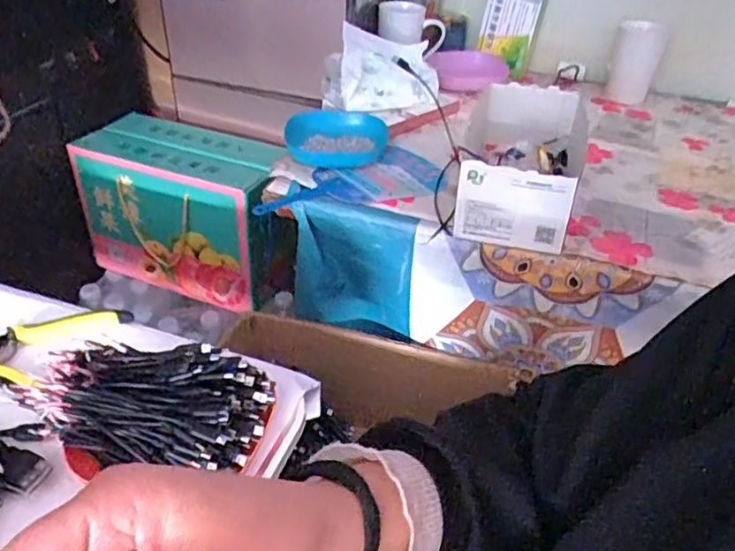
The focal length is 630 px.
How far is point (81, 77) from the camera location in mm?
975

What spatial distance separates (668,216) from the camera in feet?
2.497

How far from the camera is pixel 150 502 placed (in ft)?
0.676

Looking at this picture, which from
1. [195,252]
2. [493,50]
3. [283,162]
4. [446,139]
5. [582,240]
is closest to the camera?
[582,240]

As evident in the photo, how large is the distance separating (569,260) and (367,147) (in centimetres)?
31.6

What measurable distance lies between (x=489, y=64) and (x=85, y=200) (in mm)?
739

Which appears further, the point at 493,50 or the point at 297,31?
the point at 493,50

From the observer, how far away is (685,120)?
1.010 metres

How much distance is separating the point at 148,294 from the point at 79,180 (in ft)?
0.721

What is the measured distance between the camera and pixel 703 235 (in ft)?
2.391

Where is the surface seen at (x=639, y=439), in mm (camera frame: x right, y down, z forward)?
(124, 75, 286)

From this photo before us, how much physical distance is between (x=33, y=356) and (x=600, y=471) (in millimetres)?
474

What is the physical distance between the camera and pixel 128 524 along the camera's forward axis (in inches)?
7.96

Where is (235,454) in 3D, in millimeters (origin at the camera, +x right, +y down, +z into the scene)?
(-93, 126, 442)

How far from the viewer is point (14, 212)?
3.294 feet

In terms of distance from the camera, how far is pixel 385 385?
0.873 metres

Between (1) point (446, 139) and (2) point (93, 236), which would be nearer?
(1) point (446, 139)

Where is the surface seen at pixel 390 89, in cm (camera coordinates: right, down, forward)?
(3.3, -26.3, 88.7)

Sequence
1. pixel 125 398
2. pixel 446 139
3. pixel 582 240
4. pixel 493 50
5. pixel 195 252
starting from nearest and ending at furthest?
pixel 125 398
pixel 582 240
pixel 446 139
pixel 195 252
pixel 493 50

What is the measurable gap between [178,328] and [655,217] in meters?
0.728

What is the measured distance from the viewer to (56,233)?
1044 millimetres

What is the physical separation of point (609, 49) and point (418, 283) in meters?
0.600

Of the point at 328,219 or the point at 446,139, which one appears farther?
the point at 446,139
